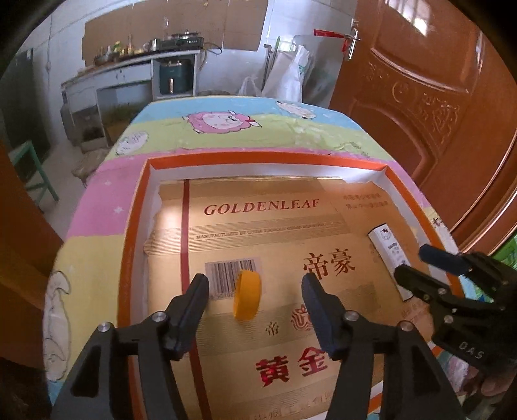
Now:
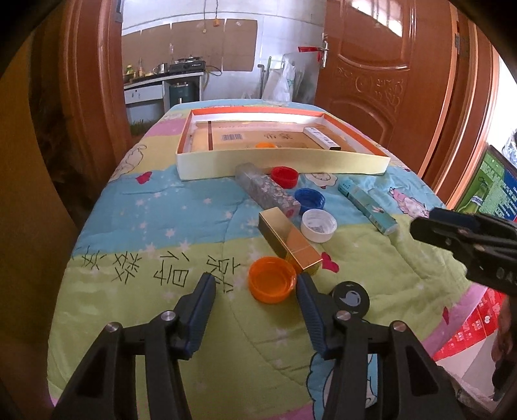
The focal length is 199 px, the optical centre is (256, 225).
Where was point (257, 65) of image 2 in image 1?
[263, 44]
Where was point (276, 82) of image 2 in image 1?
[286, 67]
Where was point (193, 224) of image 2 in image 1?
out of view
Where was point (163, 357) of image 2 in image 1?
on the gripper
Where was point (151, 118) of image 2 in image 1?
[138, 100]
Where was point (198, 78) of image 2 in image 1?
[193, 56]
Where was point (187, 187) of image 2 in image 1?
out of view
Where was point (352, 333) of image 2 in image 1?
on the gripper
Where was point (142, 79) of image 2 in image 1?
[129, 58]
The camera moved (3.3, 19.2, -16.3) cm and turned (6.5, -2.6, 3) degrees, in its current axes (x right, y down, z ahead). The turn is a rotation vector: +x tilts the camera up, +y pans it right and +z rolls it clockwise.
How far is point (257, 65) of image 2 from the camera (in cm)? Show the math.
In image 1: (263, 44)
Lens distortion: too large to triangulate
Estimated depth ≈ 161.5 cm
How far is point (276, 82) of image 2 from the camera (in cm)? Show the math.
In image 1: (286, 67)
Lens distortion: too large to triangulate
Estimated depth ≈ 124.9 cm
